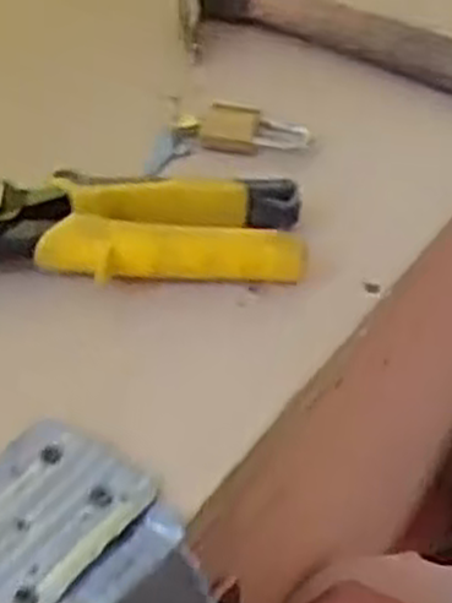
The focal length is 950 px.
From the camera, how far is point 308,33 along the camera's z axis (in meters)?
0.588

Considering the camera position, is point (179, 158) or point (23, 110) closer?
point (179, 158)

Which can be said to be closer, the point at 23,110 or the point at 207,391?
the point at 207,391

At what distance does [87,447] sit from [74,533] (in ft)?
0.116

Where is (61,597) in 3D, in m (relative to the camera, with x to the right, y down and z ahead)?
(-0.054, 0.097, 0.301)

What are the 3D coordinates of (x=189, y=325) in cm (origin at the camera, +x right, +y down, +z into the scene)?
(-1.7, 1.1, 42.7)

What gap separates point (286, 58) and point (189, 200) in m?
0.188

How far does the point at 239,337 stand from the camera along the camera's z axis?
0.431 meters

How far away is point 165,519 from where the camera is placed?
0.330 metres

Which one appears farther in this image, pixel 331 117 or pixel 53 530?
pixel 331 117

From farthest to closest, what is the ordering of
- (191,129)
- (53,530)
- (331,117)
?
(331,117)
(191,129)
(53,530)

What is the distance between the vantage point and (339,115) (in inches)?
22.77

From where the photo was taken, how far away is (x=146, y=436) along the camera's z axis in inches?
16.94

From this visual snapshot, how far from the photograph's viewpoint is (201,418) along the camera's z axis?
0.431 m

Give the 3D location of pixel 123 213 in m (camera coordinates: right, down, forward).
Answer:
(-0.046, -0.038, 0.431)

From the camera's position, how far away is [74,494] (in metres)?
0.332

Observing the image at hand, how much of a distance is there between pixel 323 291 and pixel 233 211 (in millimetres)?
55

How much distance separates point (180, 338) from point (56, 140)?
36.9cm

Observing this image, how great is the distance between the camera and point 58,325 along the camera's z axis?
0.422 metres

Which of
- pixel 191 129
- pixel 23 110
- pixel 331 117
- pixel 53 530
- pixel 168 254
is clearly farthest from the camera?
pixel 23 110

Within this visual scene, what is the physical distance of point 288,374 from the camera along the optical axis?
434 mm

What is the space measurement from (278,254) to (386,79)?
0.188 metres

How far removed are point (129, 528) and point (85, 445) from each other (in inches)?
1.50
